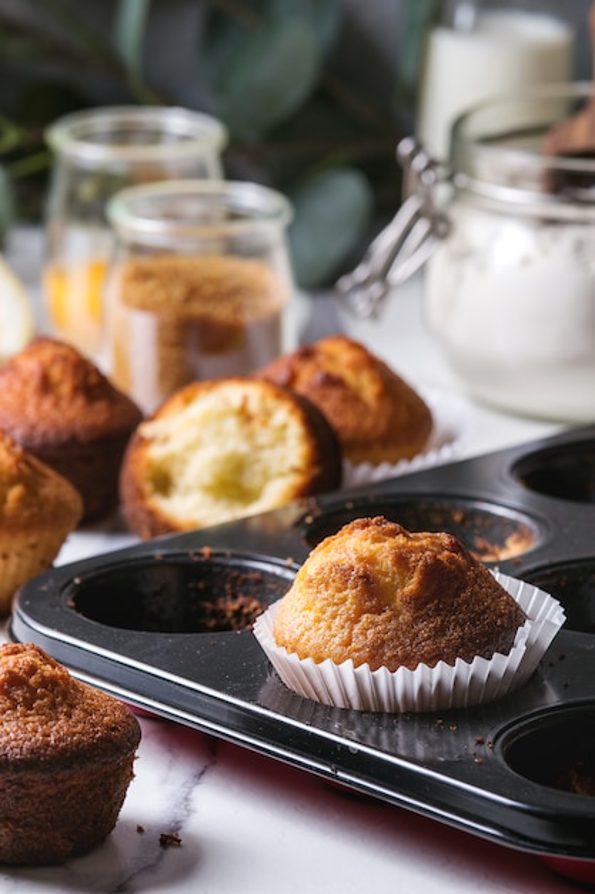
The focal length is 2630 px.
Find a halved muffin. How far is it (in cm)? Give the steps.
Position in the image: (226, 457)
Opposite edges: (120, 486), (331, 429)
Size in pixels = √((331 - 120)² + (486 - 429)²) = 219 px
Physical size ≈ 6.7 cm
Distance from the camera = focal length · physical size / size in pixels = 2630 · 6.7 / 219 = 80.5 cm
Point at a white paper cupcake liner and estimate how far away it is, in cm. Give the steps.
Position in the image: (423, 677)
Opposite edges: (288, 686), (548, 646)
Size in pixels = √((548 - 288)² + (686 - 646)²) = 263 px
Physical size ≈ 6.4 cm
Distance from the camera = focal length · physical size / size in pixels = 2630 · 6.4 / 263 = 64.0 cm
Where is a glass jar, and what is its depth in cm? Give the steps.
Position in the image: (89, 189)
Opposite edges: (46, 323), (157, 109)
Size in pixels = √((157 - 46)² + (323 - 109)²) = 241 px
Physical size ≈ 9.2 cm
Distance from the camera = focal length · physical size / size in pixels = 2630 · 9.2 / 241 = 100.4 cm
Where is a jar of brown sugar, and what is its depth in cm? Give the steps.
Position in the image: (194, 283)
Opposite edges: (143, 409), (240, 183)
Size in pixels = √((240 - 143)² + (409 - 183)²) = 246 px
Physical size ≈ 8.4 cm
Distance from the camera = focal length · physical size / size in pixels = 2630 · 8.4 / 246 = 89.8 cm
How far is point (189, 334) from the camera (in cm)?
89.0
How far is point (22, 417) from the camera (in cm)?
81.6
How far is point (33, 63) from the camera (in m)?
1.240
